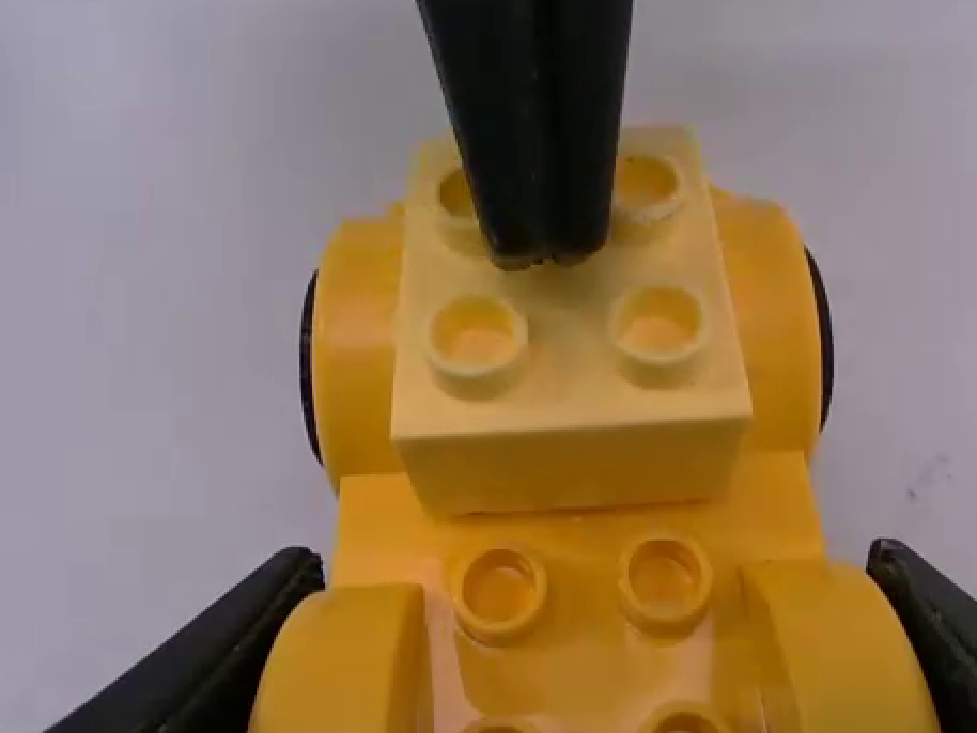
- If the robot must leave behind whichever item appears nearer the top of the photo, which of the pale yellow block at pixel (571, 381) or the curved mudguards does it take?
- the curved mudguards
- Suppose someone pokes the curved mudguards so it slides left in the picture; does it go toward the centre or away from the centre of the frame?
- away from the centre
- Which side of the curved mudguards would you tap to send it away from the middle of the picture, left or right?
- right
- Trimming the image upward from its lower edge, which of the curved mudguards or the pale yellow block at pixel (571, 381) is the first to be trimmed off?
- the curved mudguards
